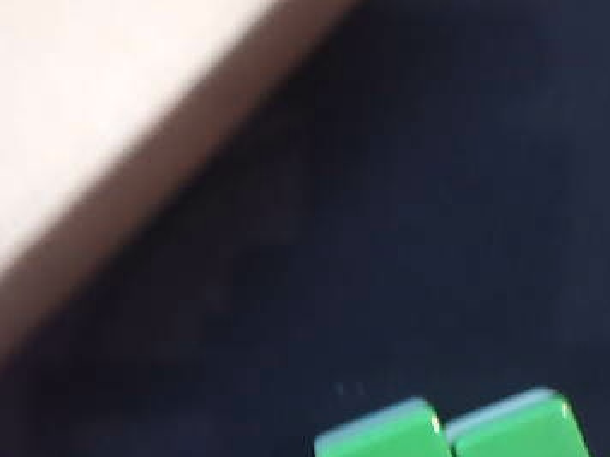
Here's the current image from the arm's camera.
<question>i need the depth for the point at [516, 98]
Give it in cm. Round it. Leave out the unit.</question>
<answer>23</answer>
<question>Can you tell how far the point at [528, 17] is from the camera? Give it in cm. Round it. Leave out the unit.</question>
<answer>23</answer>
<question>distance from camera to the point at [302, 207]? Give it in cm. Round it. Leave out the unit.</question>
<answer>22</answer>
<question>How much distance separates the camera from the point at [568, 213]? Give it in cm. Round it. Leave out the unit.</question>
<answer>22</answer>
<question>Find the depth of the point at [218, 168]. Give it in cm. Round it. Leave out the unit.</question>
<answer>22</answer>
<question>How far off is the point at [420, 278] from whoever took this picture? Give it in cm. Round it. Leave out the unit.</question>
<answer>22</answer>
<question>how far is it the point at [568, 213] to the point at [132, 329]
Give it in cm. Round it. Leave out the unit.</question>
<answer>13</answer>
